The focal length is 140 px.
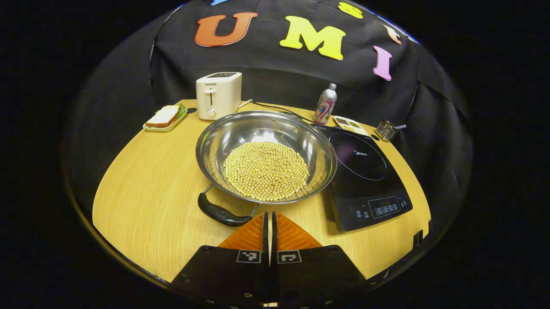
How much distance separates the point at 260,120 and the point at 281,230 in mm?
282

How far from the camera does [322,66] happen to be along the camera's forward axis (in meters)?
0.527

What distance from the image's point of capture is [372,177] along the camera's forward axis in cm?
24.7

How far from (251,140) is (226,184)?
14.2cm

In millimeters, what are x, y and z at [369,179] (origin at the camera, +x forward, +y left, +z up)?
(242, -204, -53)

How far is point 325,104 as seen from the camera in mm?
428

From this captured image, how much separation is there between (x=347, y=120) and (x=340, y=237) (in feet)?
1.754

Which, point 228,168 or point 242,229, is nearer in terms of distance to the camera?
point 242,229

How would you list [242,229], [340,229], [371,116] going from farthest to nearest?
[371,116], [340,229], [242,229]

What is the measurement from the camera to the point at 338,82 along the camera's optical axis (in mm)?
585

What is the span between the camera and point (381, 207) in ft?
0.617

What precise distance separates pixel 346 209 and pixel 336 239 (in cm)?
6.3

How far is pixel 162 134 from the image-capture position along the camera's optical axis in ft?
1.003

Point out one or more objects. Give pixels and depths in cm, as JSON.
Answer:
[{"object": "tray", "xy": [166, 128], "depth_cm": 30.7}, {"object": "toaster", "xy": [218, 94], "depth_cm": 32.8}, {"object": "small grater", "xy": [385, 130], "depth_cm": 46.9}, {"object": "induction cooktop", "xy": [365, 171], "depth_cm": 25.8}]

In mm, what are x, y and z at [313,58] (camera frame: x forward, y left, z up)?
(495, -196, 565)

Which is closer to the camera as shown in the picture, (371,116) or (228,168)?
(228,168)

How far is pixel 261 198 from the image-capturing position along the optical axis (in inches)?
8.47

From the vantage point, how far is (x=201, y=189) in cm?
21.9
